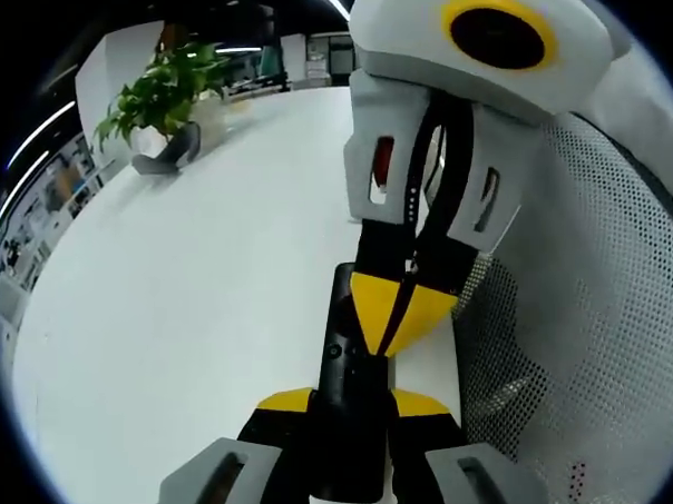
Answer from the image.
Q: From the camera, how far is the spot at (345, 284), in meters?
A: Its depth is about 0.145 meters.
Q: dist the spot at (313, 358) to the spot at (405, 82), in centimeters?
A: That's roughly 15.0 centimeters.
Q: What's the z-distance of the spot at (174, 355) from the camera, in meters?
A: The camera is 0.136 meters from the spot at (174, 355).
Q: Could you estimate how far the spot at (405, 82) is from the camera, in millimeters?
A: Maybe 68 millimeters.
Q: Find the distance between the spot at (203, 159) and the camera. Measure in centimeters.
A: Roughly 41.9 centimeters from the viewpoint.
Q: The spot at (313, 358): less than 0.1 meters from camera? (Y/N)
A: N
